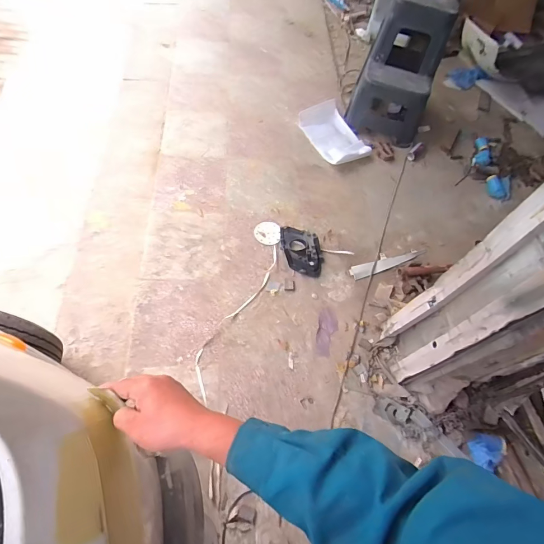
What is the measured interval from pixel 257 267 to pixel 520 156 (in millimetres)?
1965

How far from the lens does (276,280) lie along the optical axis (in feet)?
5.580

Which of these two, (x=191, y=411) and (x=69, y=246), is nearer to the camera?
(x=191, y=411)

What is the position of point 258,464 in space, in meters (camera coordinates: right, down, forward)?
(-0.015, 0.217, 0.401)

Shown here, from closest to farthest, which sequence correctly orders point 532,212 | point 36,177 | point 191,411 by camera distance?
1. point 191,411
2. point 532,212
3. point 36,177

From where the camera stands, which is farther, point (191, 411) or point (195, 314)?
point (195, 314)

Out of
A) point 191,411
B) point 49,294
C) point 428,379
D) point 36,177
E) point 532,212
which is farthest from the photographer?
point 36,177

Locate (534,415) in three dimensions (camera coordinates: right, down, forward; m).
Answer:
(1.064, 0.581, 1.444)

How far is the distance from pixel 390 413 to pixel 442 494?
1194mm

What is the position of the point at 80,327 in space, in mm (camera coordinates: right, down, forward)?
(-824, 240, 1537)

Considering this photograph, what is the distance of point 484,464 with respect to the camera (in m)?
1.333

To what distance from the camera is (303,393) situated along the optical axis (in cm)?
147.7

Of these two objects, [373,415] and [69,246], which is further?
[69,246]

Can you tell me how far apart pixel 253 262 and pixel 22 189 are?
139.0cm

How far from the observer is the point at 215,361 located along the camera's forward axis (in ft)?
4.938

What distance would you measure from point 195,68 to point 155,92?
357 mm

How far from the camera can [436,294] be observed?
126.4cm

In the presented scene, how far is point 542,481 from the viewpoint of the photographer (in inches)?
52.84

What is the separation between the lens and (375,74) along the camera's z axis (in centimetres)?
205.0

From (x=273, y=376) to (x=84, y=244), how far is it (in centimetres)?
115.2

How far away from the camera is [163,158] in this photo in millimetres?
2034

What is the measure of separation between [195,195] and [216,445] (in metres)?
1.673

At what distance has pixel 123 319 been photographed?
1556 mm
